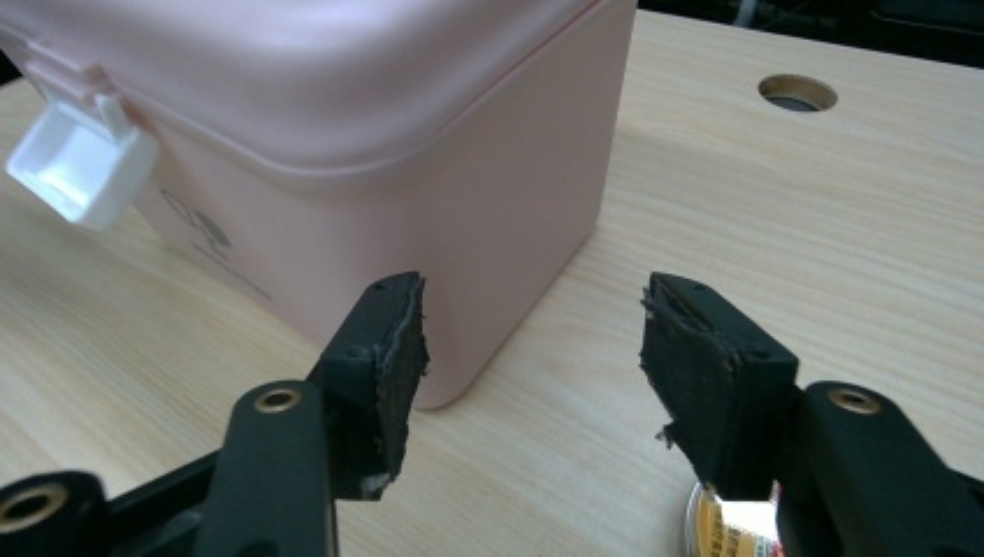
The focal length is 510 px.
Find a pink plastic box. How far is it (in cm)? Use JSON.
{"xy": [342, 142], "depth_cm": 11.0}
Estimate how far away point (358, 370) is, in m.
0.070
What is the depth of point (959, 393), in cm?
19.9
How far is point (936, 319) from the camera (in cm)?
22.1
